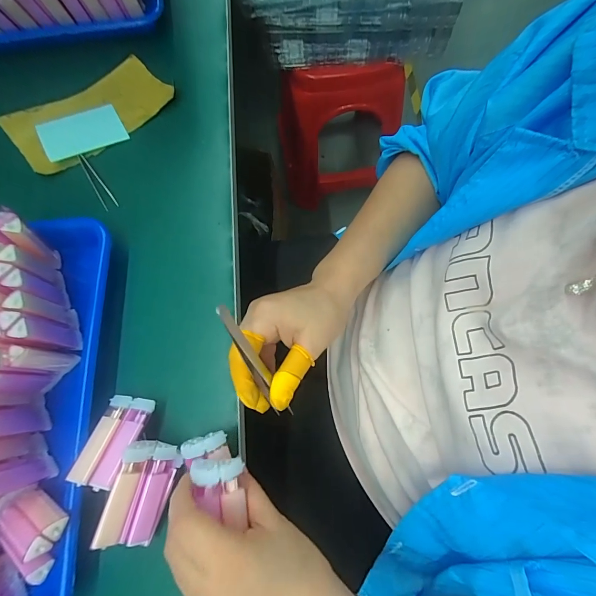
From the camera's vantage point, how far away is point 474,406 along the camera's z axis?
0.664 feet

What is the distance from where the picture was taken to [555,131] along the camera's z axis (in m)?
0.187

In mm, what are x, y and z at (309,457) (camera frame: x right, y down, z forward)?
(16, 190, 414)

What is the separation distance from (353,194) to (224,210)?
2.846ft

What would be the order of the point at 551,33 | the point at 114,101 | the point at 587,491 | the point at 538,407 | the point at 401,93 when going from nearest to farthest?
the point at 587,491, the point at 538,407, the point at 551,33, the point at 114,101, the point at 401,93

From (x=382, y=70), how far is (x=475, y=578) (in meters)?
0.890

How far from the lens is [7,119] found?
1.269 ft

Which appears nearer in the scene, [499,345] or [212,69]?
[499,345]

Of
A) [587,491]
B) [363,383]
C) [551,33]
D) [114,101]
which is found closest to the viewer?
[587,491]

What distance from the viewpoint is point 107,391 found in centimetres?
30.9

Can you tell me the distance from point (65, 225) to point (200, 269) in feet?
0.429

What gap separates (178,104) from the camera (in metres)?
0.405

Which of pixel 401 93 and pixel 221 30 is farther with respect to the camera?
pixel 401 93

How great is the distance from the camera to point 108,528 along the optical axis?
0.256 metres

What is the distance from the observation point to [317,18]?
0.644m

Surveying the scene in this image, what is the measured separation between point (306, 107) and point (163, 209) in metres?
0.614

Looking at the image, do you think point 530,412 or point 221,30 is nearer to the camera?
point 530,412

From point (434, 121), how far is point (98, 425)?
38.3 cm

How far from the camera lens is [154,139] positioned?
395 millimetres

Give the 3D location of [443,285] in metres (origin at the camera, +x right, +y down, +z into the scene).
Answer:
(0.104, -0.009, 0.232)

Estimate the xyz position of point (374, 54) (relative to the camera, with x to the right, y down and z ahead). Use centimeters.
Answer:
(17.2, -53.7, 71.7)

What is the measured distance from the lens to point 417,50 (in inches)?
27.92

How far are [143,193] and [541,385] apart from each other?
39.1 centimetres
